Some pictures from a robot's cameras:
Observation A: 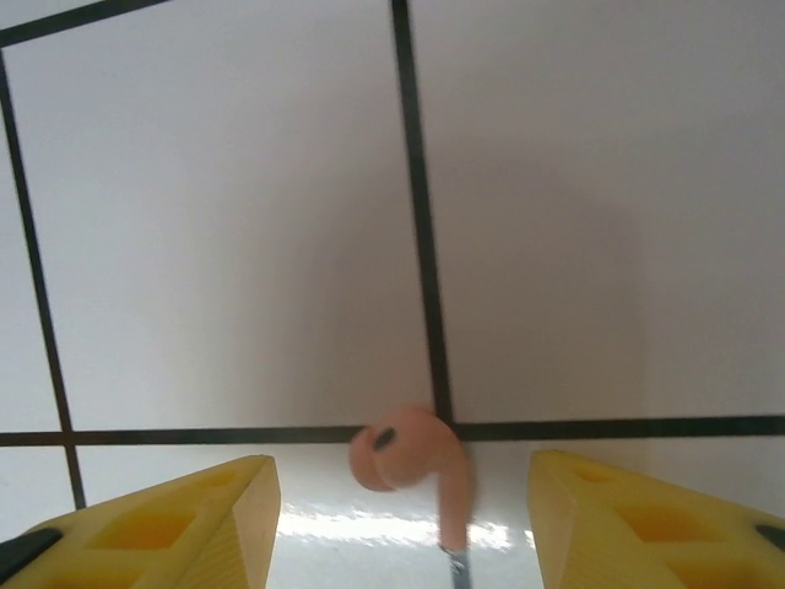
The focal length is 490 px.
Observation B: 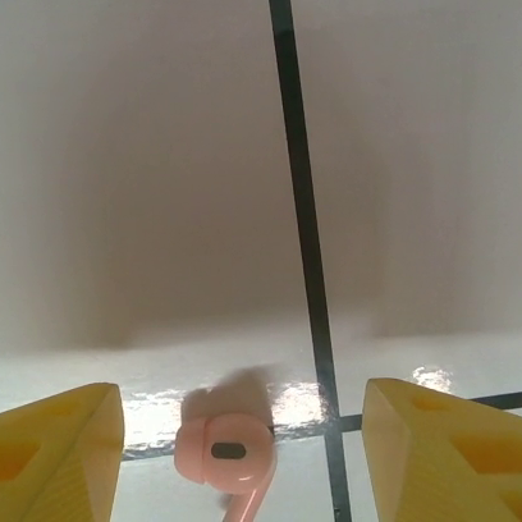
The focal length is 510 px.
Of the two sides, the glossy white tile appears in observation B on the right.
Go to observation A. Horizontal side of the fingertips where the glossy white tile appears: left
